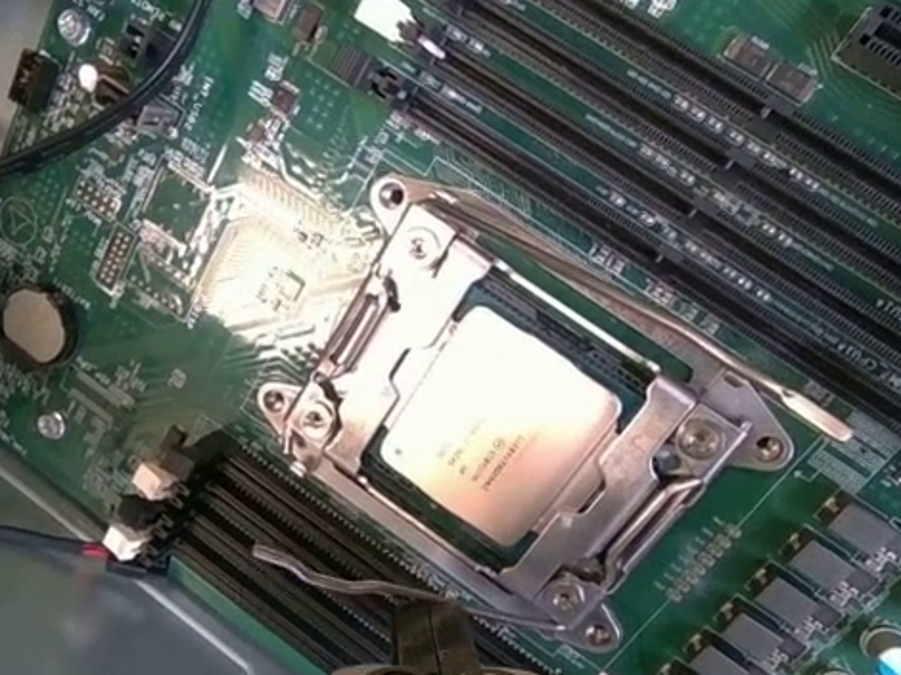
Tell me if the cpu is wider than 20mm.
Yes.

